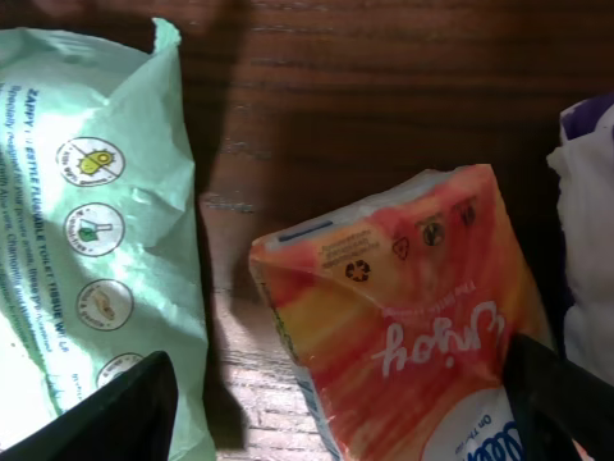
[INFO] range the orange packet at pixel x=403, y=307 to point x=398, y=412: 2.2 centimetres.
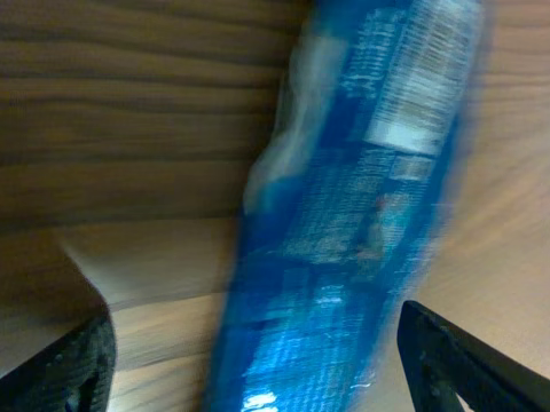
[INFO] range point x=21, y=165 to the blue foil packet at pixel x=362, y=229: 8.7 centimetres.
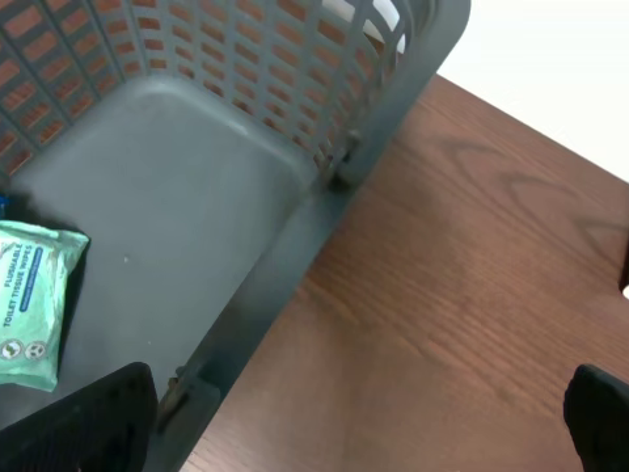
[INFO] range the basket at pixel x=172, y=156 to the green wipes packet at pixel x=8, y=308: 18.8 centimetres.
